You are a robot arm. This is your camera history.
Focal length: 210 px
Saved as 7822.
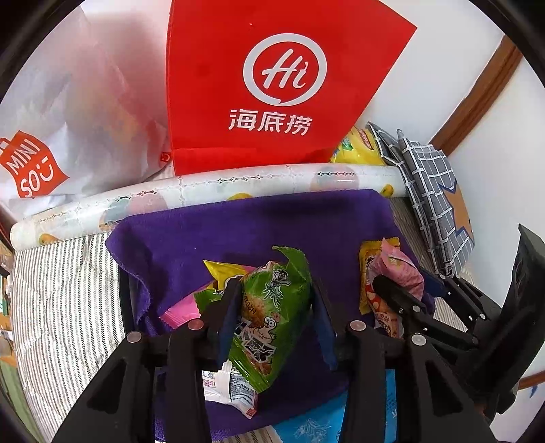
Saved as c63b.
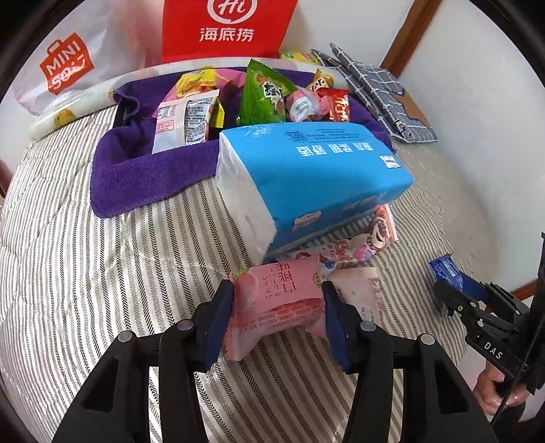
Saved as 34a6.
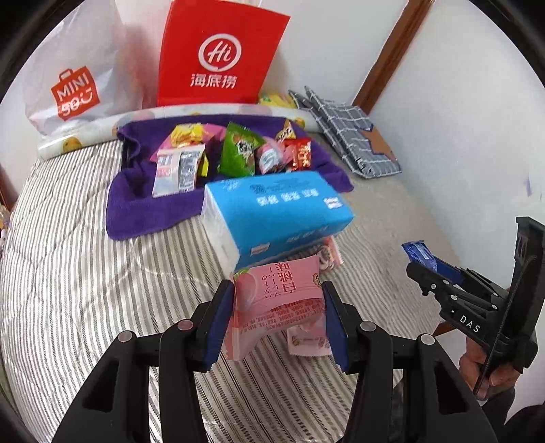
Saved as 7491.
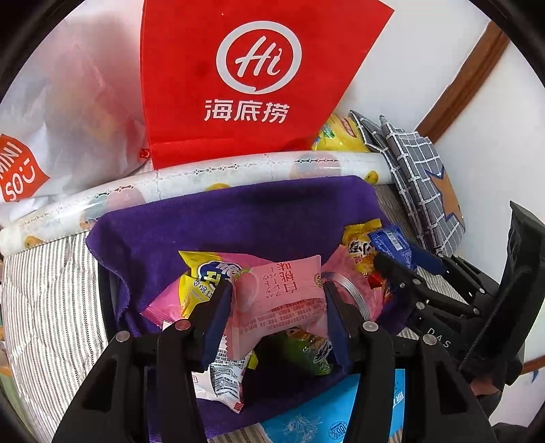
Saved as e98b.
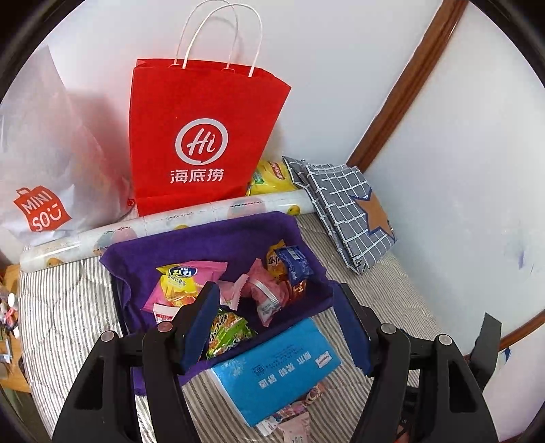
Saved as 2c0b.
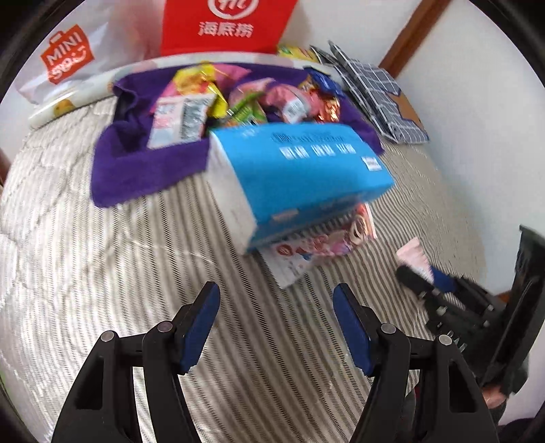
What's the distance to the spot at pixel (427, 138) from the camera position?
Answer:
The spot at pixel (427, 138) sits about 427 millimeters away.
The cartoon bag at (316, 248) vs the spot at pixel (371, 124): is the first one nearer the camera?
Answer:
Yes.
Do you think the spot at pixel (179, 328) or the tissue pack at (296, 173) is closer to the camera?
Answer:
The spot at pixel (179, 328) is closer.
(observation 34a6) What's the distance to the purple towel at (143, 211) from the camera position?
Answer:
About 184 millimeters from the camera.
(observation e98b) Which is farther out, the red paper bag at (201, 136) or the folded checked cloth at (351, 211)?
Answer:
The folded checked cloth lies farther out.
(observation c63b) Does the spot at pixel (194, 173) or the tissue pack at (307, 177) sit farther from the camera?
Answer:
The spot at pixel (194, 173) is the farther one.
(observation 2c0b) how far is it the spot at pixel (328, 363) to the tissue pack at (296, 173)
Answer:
About 147 millimeters.
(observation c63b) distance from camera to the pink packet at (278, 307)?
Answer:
About 101 millimeters from the camera.
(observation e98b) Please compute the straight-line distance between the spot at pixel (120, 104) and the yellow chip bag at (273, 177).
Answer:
It's about 373 millimeters.
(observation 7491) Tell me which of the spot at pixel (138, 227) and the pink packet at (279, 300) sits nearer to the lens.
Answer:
The pink packet at (279, 300) is closest.
